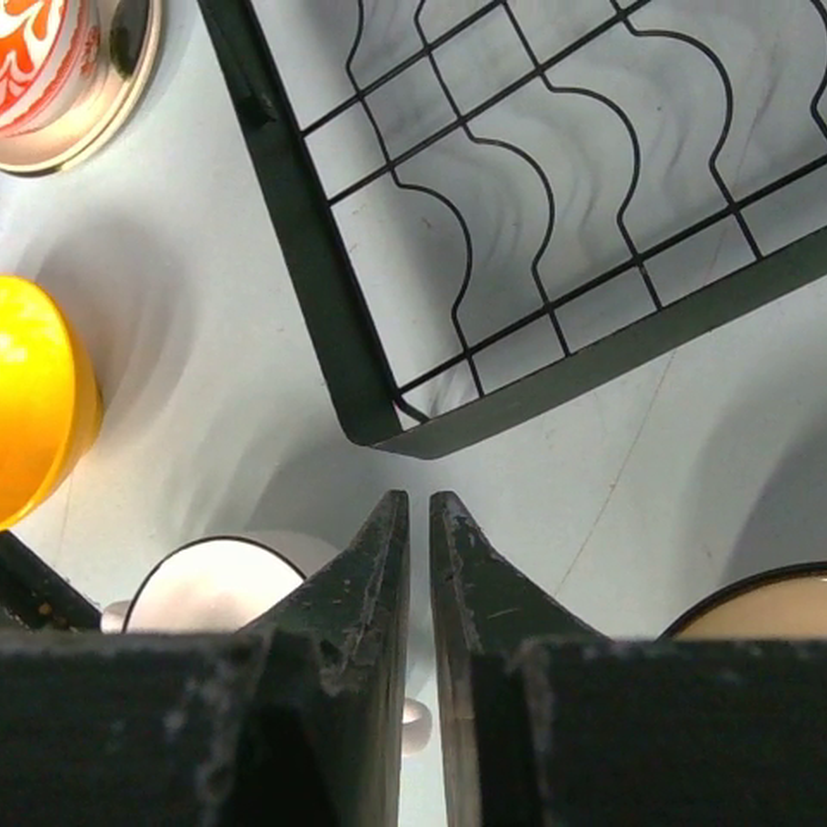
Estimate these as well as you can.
Decreasing the gripper's distance from the cream round plate near <40, 154> requires a lateral move to the left.
Horizontally, the red-patterned bowl near <0, 55> falls on this side of the gripper in the photo: left
